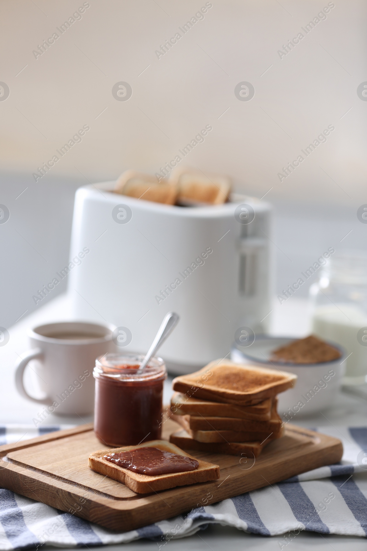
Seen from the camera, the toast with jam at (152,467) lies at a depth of 764 mm.
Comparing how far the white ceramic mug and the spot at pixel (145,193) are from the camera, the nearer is the white ceramic mug.
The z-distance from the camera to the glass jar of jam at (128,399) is 850 mm.
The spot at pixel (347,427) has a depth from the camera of 969 mm.
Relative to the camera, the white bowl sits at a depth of 972 mm.
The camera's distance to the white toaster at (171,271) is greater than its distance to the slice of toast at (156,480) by 330 mm.
